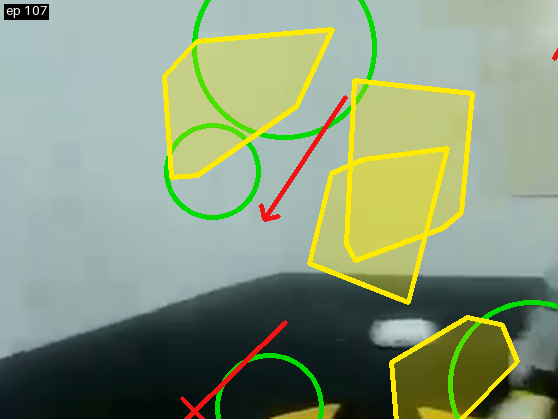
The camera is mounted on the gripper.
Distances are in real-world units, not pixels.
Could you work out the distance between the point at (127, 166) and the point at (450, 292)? Roughly 58.2 centimeters in a straight line.
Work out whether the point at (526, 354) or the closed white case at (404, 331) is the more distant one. The closed white case at (404, 331), it's more distant.
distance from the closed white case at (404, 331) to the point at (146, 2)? ~70.7 centimeters
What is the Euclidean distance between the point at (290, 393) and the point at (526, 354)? Around 19.3 centimeters, point to point.
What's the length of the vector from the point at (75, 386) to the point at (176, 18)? About 65.7 centimeters, straight-line.
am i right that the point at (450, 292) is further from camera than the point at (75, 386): yep
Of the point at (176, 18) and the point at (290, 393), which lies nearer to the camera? The nearer one is the point at (290, 393).
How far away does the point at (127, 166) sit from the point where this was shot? It's about 61.1 centimeters away.
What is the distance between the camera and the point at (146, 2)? Depth: 61.7 centimeters.
